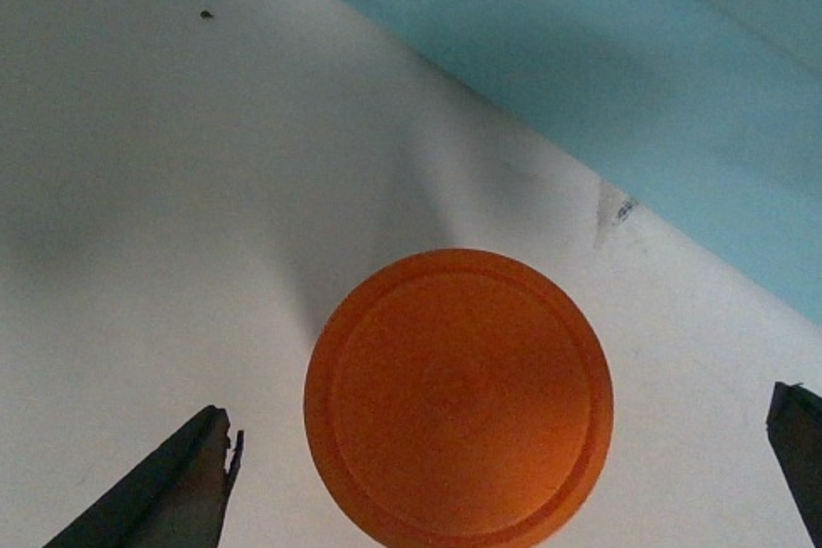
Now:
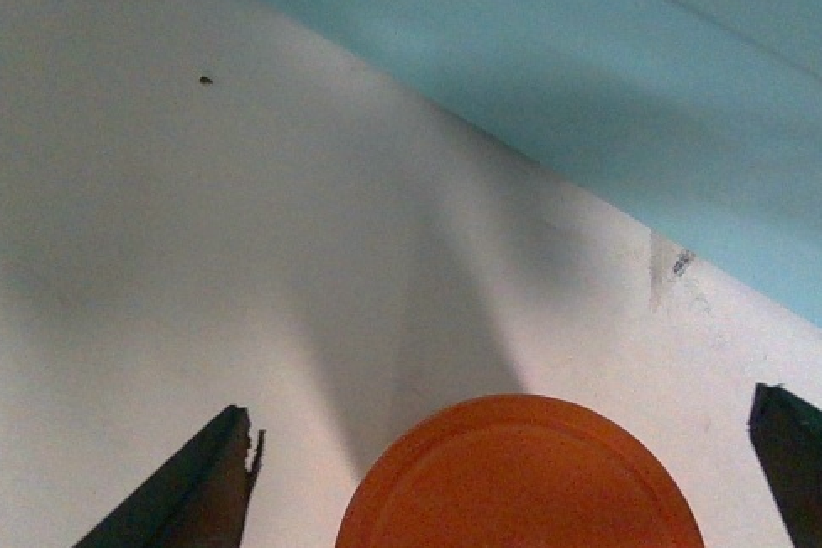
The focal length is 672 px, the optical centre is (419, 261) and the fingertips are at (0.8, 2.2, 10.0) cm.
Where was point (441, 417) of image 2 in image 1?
[411, 260]
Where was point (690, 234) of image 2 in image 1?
[634, 181]
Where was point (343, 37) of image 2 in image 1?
out of view
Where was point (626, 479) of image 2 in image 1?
[556, 328]
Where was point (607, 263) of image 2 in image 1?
[559, 204]
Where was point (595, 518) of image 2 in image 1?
[529, 355]
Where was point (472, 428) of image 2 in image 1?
[436, 272]
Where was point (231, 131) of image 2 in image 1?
[226, 63]
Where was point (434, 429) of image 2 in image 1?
[404, 269]
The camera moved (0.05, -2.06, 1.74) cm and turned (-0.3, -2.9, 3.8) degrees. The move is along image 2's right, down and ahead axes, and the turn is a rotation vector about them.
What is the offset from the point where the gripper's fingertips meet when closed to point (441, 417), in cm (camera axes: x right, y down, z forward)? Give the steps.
Same point in image 1: (411, 260)
Lens distortion: small
With the camera's turn undone = (411, 260) rotated by (0.3, 2.9, -3.8) degrees = (445, 256)
Shift in y = 256 - 417 = -161 px
Pixels from centre = 256 - 261 = -5 px
Depth = (focal length * move down - pixels from centre * move ahead) / shift = (672 * (-2.06) - (-5) * 1.74) / (-161) = (-1384.32 - (-8.7)) / (-161) = -1375.62 / (-161) = 8.5 cm
Right of the camera = (x - centre x) * depth / focal length = (441 - 419) * 8.5 / 672 = 0.3 cm
Down from the camera = (y - centre y) * depth / focal length = (417 - 261) * 8.5 / 672 = 2.0 cm
From the fingertips = (right, down, depth) - fingertips = (0.3, 2.0, 8.5) - (0.8, 2.2, 10.0) = (-0.5, -0.2, -1.5) cm
Between the fingers? yes
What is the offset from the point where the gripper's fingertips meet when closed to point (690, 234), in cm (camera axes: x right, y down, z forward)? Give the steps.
Same point in image 1: (634, 181)
Lens distortion: small
With the camera's turn undone = (634, 181) rotated by (0.3, 2.9, -3.8) degrees = (666, 161)
Shift in y = 161 - 234 = -73 px
Pixels from centre = 161 - 261 = -100 px
Depth = (focal length * move down - pixels from centre * move ahead) / shift = (672 * (-2.06) - (-100) * 1.74) / (-73) = (-1384.32 - (-174)) / (-73) = -1210.32 / (-73) = 16.6 cm
Right of the camera = (x - centre x) * depth / focal length = (690 - 419) * 16.6 / 672 = 6.7 cm
Down from the camera = (y - centre y) * depth / focal length = (234 - 261) * 16.6 / 672 = -0.7 cm
From the fingertips = (right, down, depth) - fingertips = (6.7, -0.7, 16.6) - (0.8, 2.2, 10.0) = (5.9, -2.9, 6.6) cm
Between the fingers? no
